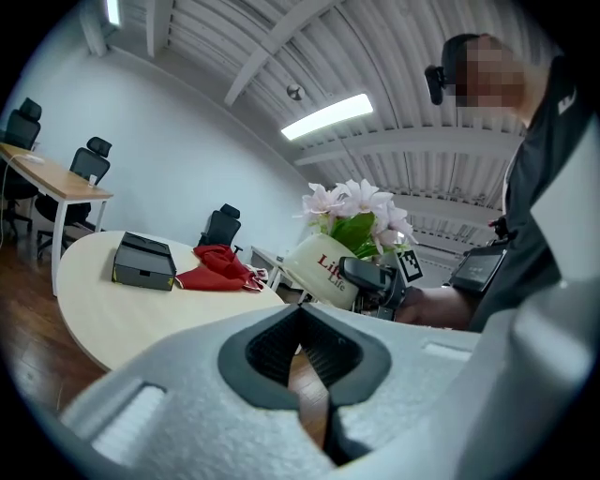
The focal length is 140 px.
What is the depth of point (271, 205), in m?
2.820
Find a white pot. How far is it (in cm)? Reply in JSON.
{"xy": [313, 265], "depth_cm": 18.0}
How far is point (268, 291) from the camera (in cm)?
82.9
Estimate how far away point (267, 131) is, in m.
2.243
